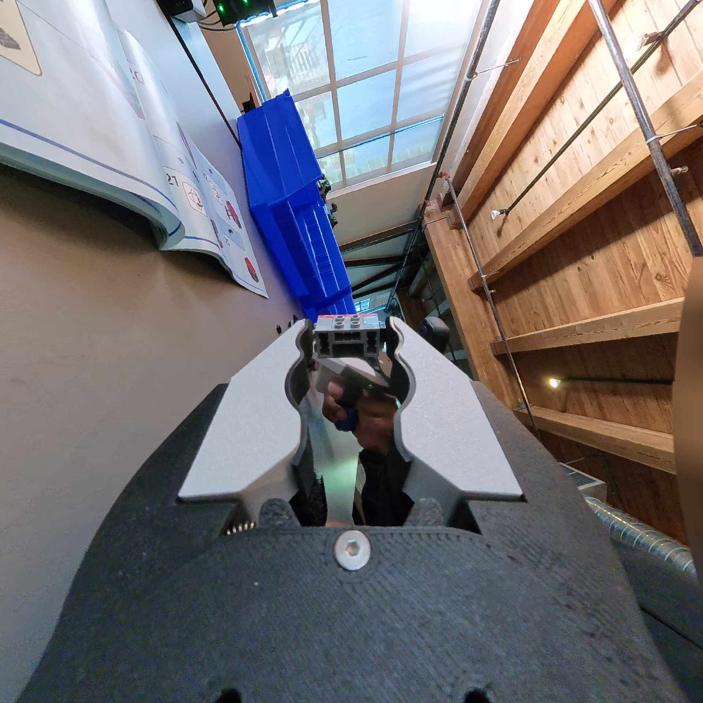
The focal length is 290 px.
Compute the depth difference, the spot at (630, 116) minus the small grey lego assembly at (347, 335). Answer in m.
2.14 metres.
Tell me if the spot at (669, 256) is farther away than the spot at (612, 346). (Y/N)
N.
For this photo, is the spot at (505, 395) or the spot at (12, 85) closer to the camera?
The spot at (12, 85).
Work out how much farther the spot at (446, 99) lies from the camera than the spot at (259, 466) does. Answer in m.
3.34 metres.
